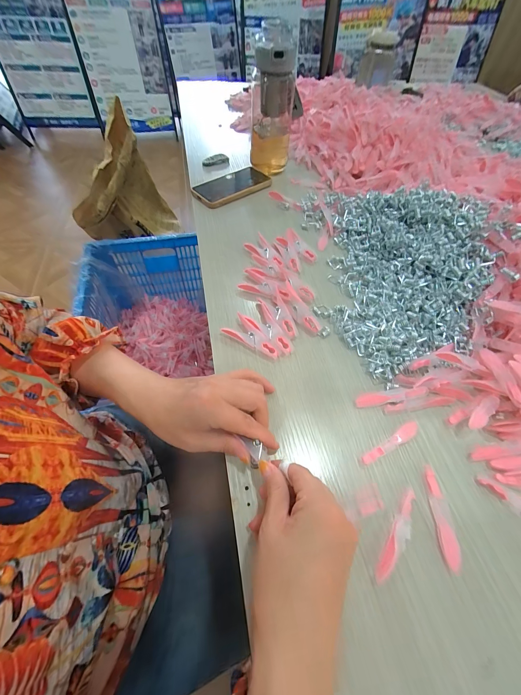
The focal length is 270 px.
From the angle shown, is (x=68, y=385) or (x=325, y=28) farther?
(x=325, y=28)

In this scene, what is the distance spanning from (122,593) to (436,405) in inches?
14.74

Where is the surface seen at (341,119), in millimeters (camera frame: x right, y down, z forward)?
(175, -494, 587)

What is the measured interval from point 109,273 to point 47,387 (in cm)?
85.2

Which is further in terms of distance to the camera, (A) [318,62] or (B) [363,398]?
(A) [318,62]

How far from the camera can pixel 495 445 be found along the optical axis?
0.280 meters

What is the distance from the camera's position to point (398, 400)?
0.299 m

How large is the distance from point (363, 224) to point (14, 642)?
579 mm

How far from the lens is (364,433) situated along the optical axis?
285 millimetres

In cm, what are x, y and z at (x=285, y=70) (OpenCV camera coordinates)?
(4.3, -47.3, 46.2)

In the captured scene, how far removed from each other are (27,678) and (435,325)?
463mm

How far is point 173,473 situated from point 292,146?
0.767m

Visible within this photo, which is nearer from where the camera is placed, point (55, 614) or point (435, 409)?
point (55, 614)

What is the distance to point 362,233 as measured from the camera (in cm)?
45.3

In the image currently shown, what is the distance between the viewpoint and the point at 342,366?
0.332 metres

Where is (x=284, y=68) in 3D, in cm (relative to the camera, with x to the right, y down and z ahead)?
(4.1, -47.4, 45.9)

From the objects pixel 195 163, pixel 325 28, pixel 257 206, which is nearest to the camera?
pixel 257 206

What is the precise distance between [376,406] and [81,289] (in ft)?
3.081

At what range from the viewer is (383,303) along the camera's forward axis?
1.209 ft

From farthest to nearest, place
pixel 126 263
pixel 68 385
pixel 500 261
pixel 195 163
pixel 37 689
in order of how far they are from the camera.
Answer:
pixel 126 263
pixel 195 163
pixel 500 261
pixel 68 385
pixel 37 689

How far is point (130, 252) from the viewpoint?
1003 millimetres

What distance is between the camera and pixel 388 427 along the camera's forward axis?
288mm

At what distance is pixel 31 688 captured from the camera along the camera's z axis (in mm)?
156
